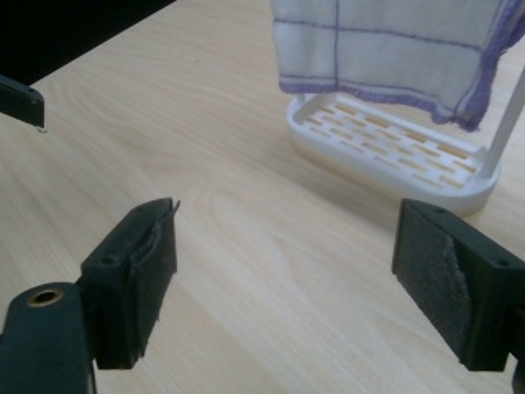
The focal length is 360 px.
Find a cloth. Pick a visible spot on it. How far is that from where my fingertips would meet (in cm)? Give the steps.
Where the fingertips would meet: at (280, 217), depth ≈ 11.2 cm
Cloth: at (410, 53), depth ≈ 18.6 cm
Ahead = object depth − fingertip depth = 18.6 − 11.2 = 7.4 cm
Right of the fingertips ≈ 7.5 cm
Down from the fingertips ≈ -8.2 cm
Straight-line distance = √(ahead² + right² + down²) = √(7.4² + 7.5² + (-8.2)²) = 13.4 cm
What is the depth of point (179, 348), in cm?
22.2
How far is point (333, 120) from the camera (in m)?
0.308
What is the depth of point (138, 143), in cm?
36.0
